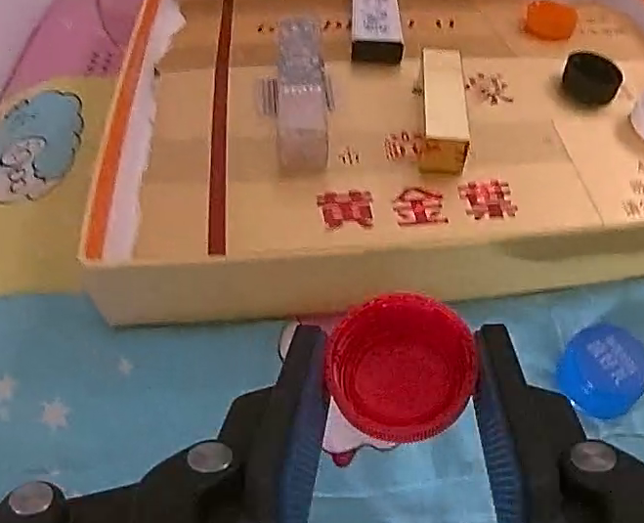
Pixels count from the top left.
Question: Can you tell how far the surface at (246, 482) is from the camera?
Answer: Looks like 8.3 cm.

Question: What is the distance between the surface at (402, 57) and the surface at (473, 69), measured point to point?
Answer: Around 3.6 cm.

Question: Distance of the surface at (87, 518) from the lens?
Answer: Roughly 7.9 cm.

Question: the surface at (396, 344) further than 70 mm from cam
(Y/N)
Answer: Y.

